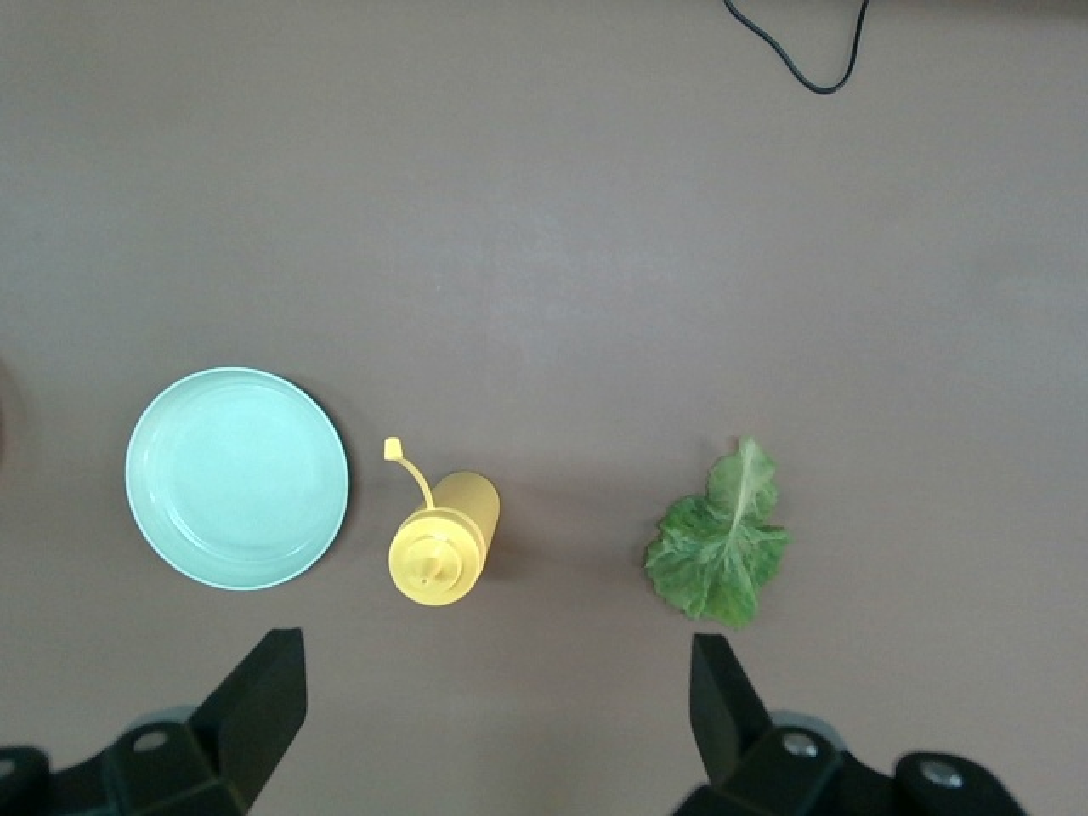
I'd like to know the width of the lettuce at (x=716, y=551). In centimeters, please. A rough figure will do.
11 cm.
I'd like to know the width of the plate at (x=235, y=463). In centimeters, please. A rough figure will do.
20 cm.
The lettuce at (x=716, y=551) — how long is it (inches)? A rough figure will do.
6 in.
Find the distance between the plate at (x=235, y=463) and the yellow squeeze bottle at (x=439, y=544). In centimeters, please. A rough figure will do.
27 cm.
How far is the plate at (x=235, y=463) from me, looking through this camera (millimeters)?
588 mm.
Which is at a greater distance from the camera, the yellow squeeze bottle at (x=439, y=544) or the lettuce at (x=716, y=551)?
The lettuce.
